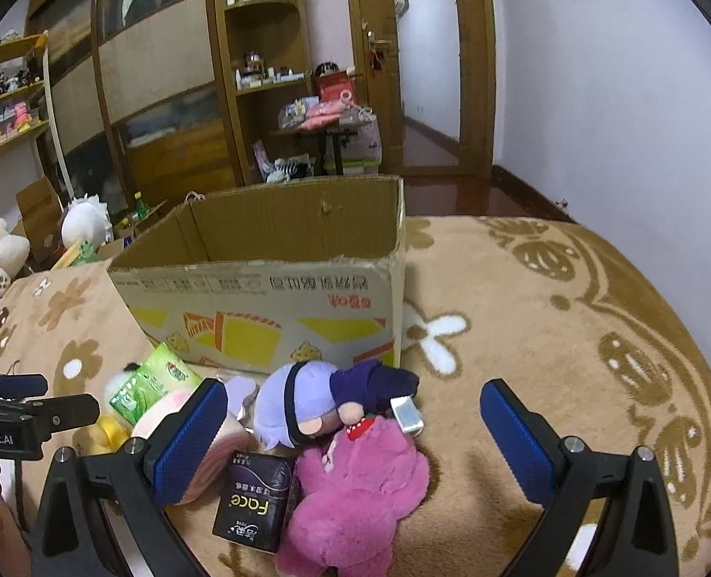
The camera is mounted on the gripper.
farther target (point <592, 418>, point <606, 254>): Point <606, 254>
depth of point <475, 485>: 147mm
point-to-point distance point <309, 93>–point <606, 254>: 1403mm
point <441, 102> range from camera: 1615mm
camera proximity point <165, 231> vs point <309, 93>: Point <165, 231>
